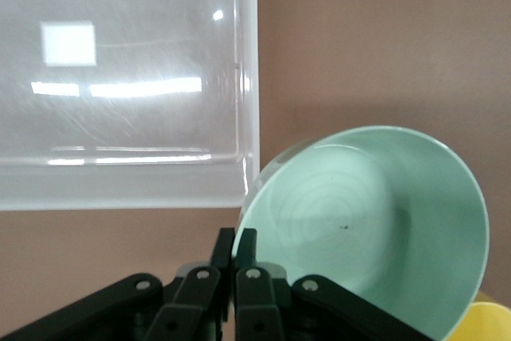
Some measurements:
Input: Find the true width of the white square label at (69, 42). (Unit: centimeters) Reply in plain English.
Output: To grasp the white square label at (69, 42), the gripper must open about 4.5cm.
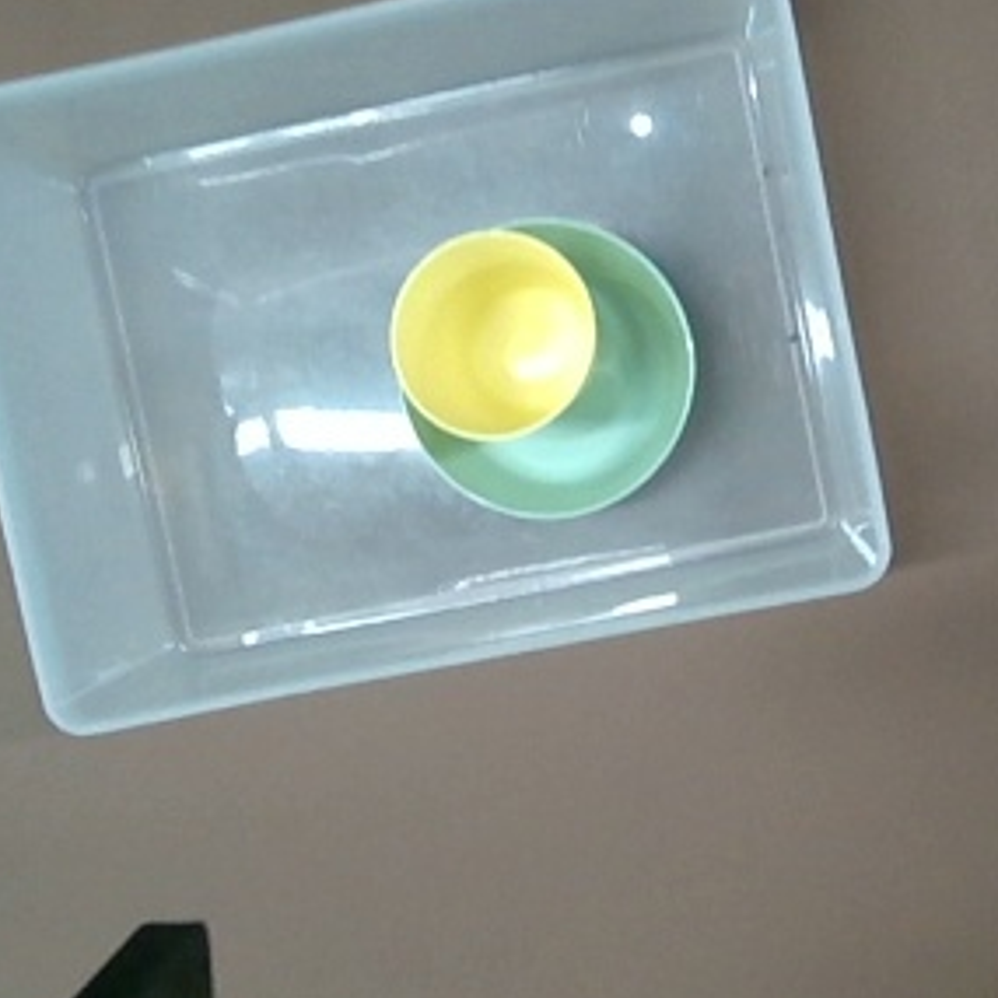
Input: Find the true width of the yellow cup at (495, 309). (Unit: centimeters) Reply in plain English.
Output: To grasp the yellow cup at (495, 309), the gripper must open about 7.5cm.
